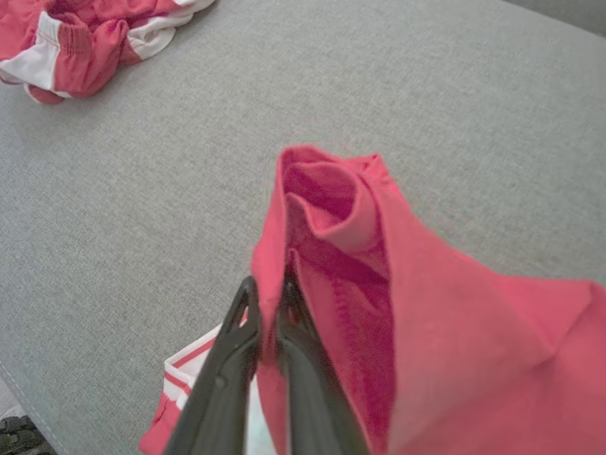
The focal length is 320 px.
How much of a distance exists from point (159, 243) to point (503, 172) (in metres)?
0.219

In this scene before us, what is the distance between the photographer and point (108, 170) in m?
0.224

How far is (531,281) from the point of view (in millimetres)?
179

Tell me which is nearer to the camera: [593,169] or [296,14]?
[593,169]

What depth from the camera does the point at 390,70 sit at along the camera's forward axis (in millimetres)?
250

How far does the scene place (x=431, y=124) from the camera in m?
0.229

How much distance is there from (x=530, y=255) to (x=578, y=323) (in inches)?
1.57

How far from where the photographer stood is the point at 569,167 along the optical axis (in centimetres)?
21.6

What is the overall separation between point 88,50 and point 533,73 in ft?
1.064

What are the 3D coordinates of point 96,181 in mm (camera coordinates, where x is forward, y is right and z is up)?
(221, -151, 34)

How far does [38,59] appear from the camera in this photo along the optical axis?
0.211 meters

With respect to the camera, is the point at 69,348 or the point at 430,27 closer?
the point at 69,348

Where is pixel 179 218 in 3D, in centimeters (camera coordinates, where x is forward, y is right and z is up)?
(20.6, -8.1, 0.6)

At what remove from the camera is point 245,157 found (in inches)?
8.69

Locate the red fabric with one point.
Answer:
(431, 335)

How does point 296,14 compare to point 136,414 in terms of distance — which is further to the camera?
point 296,14

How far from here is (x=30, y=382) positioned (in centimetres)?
18.9

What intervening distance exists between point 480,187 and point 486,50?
0.127m
